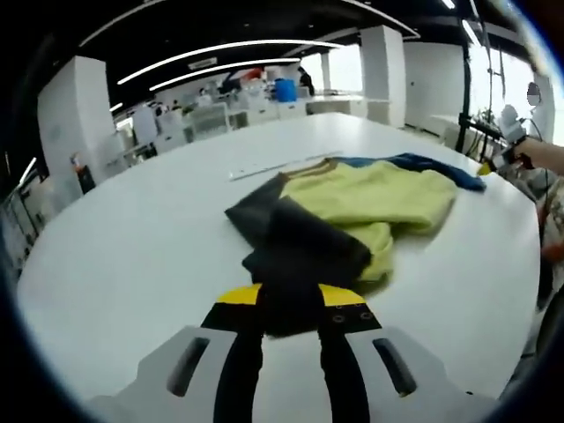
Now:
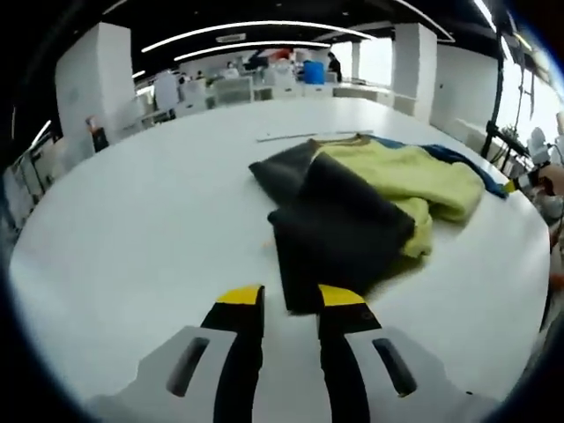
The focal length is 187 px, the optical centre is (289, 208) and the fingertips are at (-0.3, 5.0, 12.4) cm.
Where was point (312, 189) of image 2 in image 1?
[274, 235]
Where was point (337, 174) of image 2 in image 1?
[294, 217]
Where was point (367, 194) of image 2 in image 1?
[322, 232]
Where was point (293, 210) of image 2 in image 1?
[262, 255]
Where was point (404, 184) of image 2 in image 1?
[365, 210]
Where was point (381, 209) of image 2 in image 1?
[334, 246]
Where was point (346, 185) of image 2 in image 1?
[305, 227]
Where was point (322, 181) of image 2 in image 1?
[284, 226]
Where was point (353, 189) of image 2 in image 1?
[311, 230]
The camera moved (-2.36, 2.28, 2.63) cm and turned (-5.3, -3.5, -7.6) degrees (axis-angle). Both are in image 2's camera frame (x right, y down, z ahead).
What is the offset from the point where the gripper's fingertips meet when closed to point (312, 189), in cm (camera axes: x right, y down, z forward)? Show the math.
In image 1: (274, 235)
Lens distortion: small
With the camera's turn undone = (274, 235) rotated by (5.3, 3.5, 7.6) degrees = (283, 216)
Shift in x = 283 - 312 = -29 px
Pixels from centre = 283 - 289 = -6 px
Depth = (focal length · move right - pixels from centre · move ahead) / shift = (187 · (-2.36) - (-6) · 2.63) / (-29) = (-441.32 - (-15.78)) / (-29) = -425.54 / (-29) = 14.7 cm
Right of the camera = (x - centre x) · depth / focal length = (312 - 289) · 14.7 / 187 = 1.8 cm
Down from the camera = (y - centre y) · depth / focal length = (189 - 208) · 14.7 / 187 = -1.5 cm
Offset = (right, down, depth) - fingertips = (1.8, -1.5, 14.7) - (-0.3, 5.0, 12.4) = (2.1, -6.5, 2.3) cm
Between the fingers? no
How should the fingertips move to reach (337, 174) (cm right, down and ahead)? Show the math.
In image 1: (294, 217)
Lens distortion: small
With the camera's turn undone = (294, 217) rotated by (5.3, 3.5, 7.6) degrees = (305, 201)
Shift in x = 305 - 337 = -32 px
Pixels from centre = 305 - 289 = 16 px
Depth = (focal length · move right - pixels from centre · move ahead) / shift = (187 · (-2.36) - 16 · 2.63) / (-32) = (-441.32 - 42.08) / (-32) = -483.4 / (-32) = 15.1 cm
Right of the camera ≈ 4.0 cm
Down from the camera ≈ -2.9 cm
Offset = (right, down, depth) - fingertips = (4.0, -2.9, 15.1) - (-0.3, 5.0, 12.4) = (4.3, -7.9, 2.7) cm
Between the fingers? no
